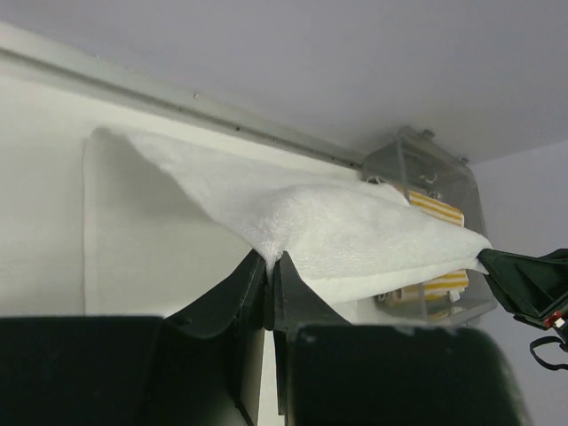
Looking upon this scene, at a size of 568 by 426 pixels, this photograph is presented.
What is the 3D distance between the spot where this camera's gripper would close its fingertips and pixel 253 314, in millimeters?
63

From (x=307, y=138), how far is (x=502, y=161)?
532mm

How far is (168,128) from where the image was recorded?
1.057 feet

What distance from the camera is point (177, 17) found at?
26.1 centimetres

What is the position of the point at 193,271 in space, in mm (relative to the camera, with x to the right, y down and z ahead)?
(-80, 49, 313)

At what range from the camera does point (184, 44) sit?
292mm

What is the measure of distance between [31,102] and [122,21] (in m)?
0.089

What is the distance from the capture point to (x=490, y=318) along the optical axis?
2.548 feet

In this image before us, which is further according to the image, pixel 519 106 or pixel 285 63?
pixel 519 106

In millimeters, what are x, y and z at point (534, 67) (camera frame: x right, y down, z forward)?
(287, -170, 392)

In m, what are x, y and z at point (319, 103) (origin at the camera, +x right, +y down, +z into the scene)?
(0.045, -0.139, 0.426)

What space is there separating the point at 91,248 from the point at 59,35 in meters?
0.165

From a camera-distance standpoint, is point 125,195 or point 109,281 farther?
point 125,195

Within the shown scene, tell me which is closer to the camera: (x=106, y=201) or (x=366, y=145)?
(x=106, y=201)

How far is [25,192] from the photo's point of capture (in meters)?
0.231

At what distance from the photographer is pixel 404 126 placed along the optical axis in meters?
0.526

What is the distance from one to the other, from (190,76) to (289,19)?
11.6 cm

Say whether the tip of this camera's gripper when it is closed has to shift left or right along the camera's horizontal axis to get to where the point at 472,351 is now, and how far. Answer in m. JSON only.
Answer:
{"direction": "right", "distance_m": 0.022}

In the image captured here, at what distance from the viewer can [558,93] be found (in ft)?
1.544

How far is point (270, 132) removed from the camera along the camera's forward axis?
0.449 metres

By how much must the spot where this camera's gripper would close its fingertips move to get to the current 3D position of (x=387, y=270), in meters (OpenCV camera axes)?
(0.074, 0.018, 0.080)

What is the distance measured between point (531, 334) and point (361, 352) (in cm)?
89.3

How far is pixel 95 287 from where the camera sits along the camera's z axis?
9.88 inches

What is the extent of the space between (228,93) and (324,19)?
5.42 inches

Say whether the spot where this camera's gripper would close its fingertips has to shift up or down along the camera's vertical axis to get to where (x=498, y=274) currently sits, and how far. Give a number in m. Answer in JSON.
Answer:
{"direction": "down", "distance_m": 0.044}

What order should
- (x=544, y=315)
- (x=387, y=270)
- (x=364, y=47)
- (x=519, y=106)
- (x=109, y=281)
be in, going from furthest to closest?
(x=519, y=106)
(x=544, y=315)
(x=364, y=47)
(x=109, y=281)
(x=387, y=270)

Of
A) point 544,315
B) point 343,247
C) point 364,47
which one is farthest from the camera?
point 544,315
